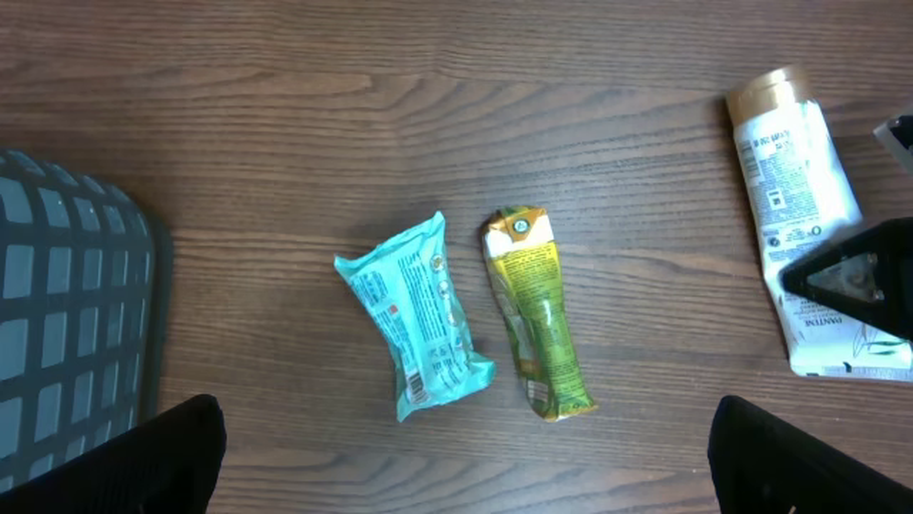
The object referred to as the green sachet at (535, 310) is roughly 13 cm long.
The crinkly teal packet at (415, 317) lies at roughly 31 cm from the camera.
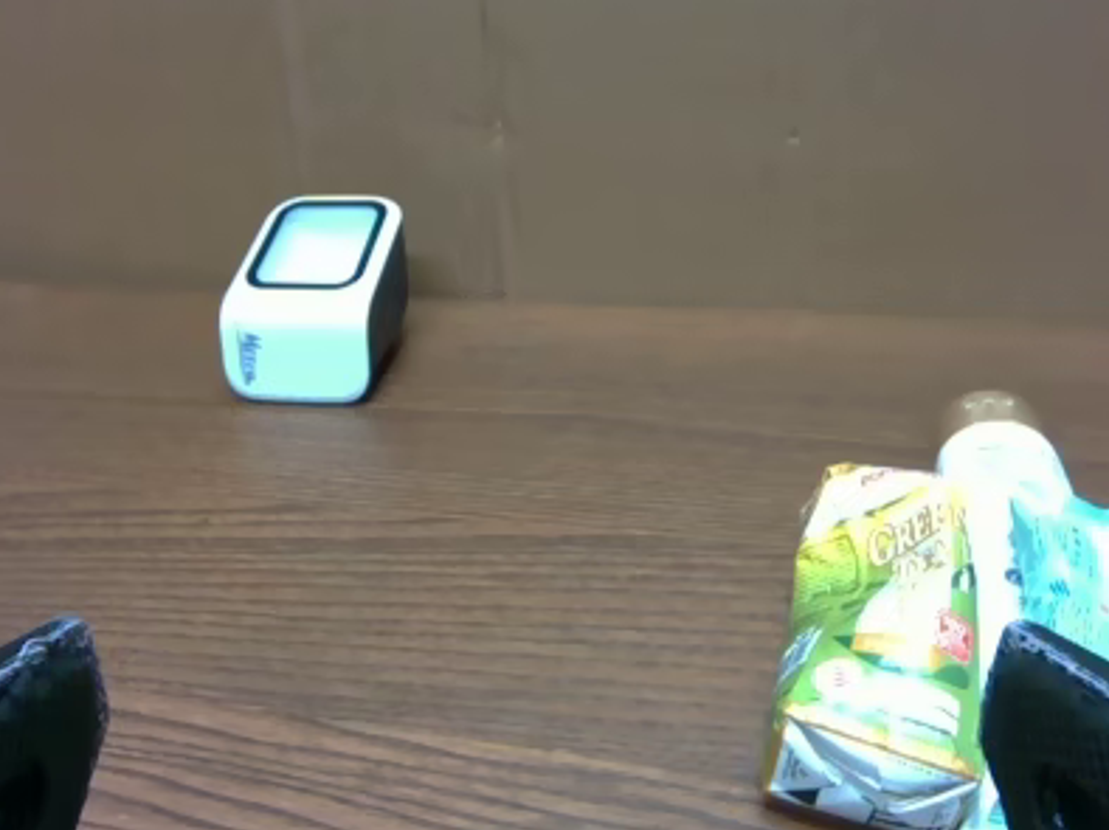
The green pouch at (896, 645) lies at roughly 27 cm from the camera.
